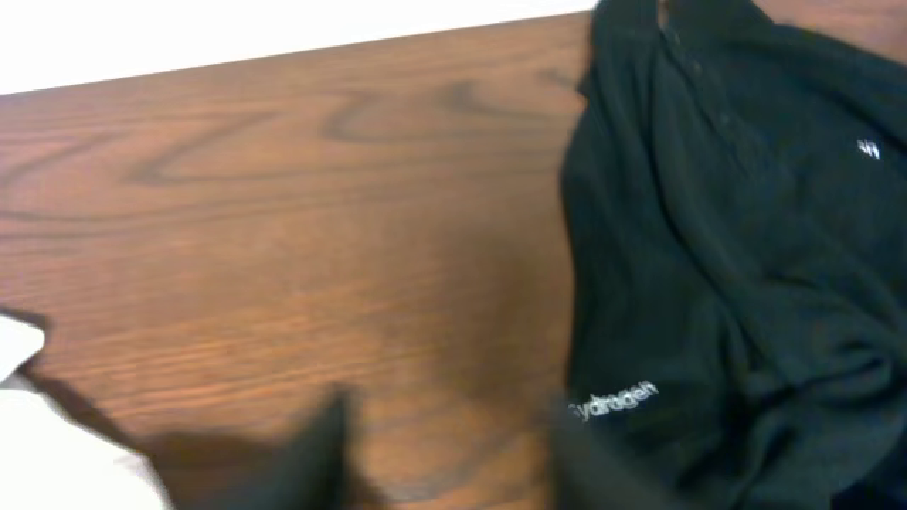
The forward distance from the fingertips along the gripper's pointing direction to the white cloth located at (67, 469) is 9.2 cm.
In the end effector frame, the vertical misalignment between the approach axis and the white cloth located at (67, 469) is 12.6 cm down.
In the photo, the white cloth located at (67, 469) is found to the left of the gripper.
